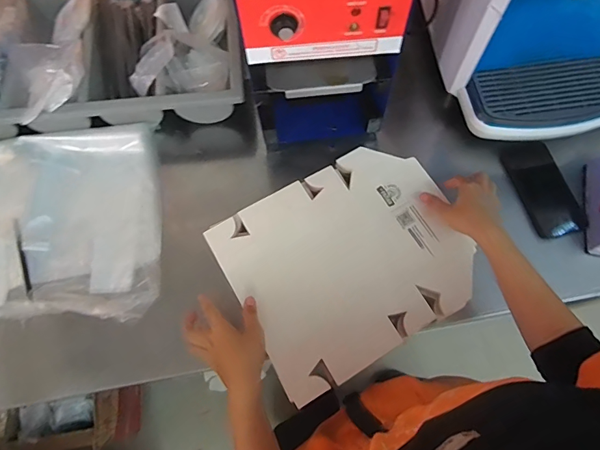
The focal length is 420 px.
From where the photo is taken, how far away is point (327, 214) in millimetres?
637

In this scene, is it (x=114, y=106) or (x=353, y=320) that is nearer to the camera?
(x=353, y=320)

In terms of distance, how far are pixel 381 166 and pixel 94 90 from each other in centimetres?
49.6

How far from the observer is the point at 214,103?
26.57 inches

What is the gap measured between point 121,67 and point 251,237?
385 mm

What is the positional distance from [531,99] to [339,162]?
0.326 m

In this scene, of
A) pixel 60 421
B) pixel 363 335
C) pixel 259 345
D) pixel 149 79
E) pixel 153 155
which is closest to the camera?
pixel 259 345

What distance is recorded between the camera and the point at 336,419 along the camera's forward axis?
57.1cm

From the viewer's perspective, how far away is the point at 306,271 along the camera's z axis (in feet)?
1.996

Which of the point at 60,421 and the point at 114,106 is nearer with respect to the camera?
the point at 114,106

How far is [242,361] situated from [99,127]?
48.0 cm

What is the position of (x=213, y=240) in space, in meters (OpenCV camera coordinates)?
(-0.128, 0.024, 0.627)

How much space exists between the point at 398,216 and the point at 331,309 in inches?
6.93

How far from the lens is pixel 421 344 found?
1.448 m

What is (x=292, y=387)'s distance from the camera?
21.89 inches

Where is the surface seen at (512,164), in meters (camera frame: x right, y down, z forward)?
(0.394, -0.112, 0.748)

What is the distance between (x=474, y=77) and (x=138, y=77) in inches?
20.85

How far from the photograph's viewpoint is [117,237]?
26.26 inches

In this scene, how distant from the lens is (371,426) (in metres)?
0.467

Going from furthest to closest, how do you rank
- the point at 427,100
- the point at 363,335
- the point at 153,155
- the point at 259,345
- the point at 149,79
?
the point at 427,100, the point at 153,155, the point at 149,79, the point at 363,335, the point at 259,345

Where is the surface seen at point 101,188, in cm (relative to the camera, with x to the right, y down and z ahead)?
(-31.7, -5.8, 68.6)

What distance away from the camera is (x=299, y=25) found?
0.483 meters

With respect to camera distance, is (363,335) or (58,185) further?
(58,185)
